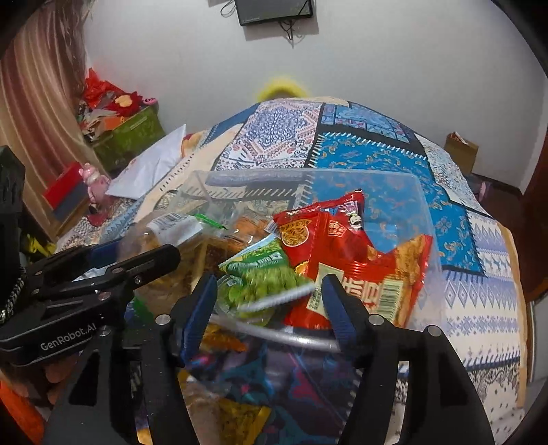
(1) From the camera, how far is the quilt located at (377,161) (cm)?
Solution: Approximately 30.2 centimeters.
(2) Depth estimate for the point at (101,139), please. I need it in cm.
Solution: Roughly 105.0 centimeters from the viewpoint.
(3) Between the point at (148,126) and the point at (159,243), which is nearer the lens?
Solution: the point at (159,243)
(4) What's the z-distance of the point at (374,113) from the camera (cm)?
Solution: 42.1 centimeters or so.
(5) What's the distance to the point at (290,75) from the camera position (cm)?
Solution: 98.3 centimeters or so.
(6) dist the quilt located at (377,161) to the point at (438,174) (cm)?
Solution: ~13.4 centimeters
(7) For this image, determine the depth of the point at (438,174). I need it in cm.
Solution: It's roughly 28.5 centimeters from the lens.
